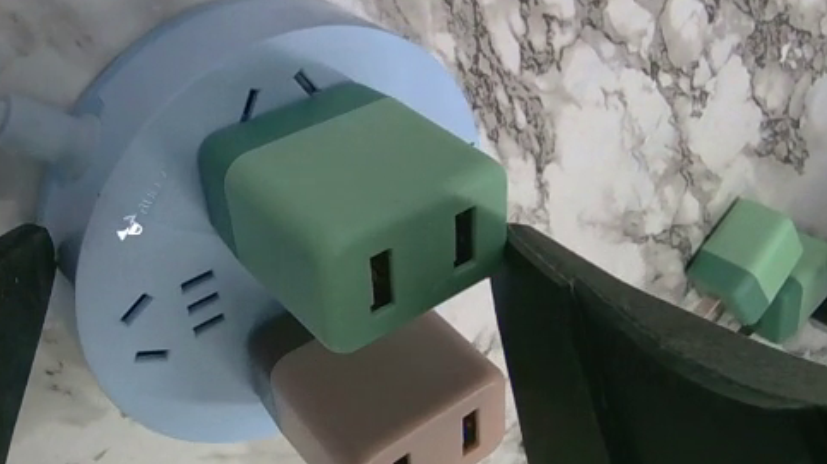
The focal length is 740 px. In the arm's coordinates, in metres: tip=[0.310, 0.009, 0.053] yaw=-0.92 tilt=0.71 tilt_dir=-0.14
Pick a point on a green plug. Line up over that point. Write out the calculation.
Green plug: at (355, 199)
Going straight down, the gripper lands at: (274, 241)
Offset right in the image ≈ 0.001 m
Offset up in the image ≈ 0.021 m
Image right, in the arm's axes = (cos(yaw), sin(yaw)) = (cos(-0.92), sin(-0.92)) = (0.606, -0.796)
Image up, in the arm's axes = (-sin(yaw), cos(yaw)) = (0.796, 0.606)
Move = offset right × image right + offset up × image up = 0.001 × (0.606, -0.796) + 0.021 × (0.796, 0.606) = (0.017, 0.012) m
New position = tip + move = (0.310, 0.009) + (0.017, 0.012) = (0.327, 0.021) m
Length of the move = √(0.017² + 0.012²) = 0.021 m
Already lined up (within 0.02 m)? 0.021 ≥ 0.02, so no
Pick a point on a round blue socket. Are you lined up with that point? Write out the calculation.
Round blue socket: at (165, 305)
Going straight down, the gripper lands at: (274, 241)
Offset right in the image ≈ -0.019 m
Offset up in the image ≈ -0.015 m
Image right, in the arm's axes = (cos(yaw), sin(yaw)) = (cos(-0.92), sin(-0.92)) = (0.606, -0.796)
Image up, in the arm's axes = (-sin(yaw), cos(yaw)) = (0.796, 0.606)
Move = offset right × image right + offset up × image up = -0.019 × (0.606, -0.796) + (-0.015) × (0.796, 0.606) = (-0.023, 0.006) m
New position = tip + move = (0.310, 0.009) + (-0.023, 0.006) = (0.287, 0.015) m
Length of the move = √((-0.023)² + 0.006²) = 0.024 m
Lined up (within 0.02 m)? 0.024 ≥ 0.02, so no
